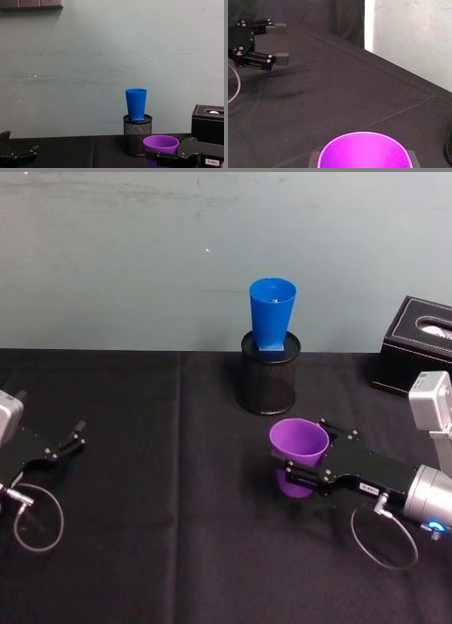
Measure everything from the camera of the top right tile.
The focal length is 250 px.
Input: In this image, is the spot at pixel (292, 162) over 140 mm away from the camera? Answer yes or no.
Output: yes
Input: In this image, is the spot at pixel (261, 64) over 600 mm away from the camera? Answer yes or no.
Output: no
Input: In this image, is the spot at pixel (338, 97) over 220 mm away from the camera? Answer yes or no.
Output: yes
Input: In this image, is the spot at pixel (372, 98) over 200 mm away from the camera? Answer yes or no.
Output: yes
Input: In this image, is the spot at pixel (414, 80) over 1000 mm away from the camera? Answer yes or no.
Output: no
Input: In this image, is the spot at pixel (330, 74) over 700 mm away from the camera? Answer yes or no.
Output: no
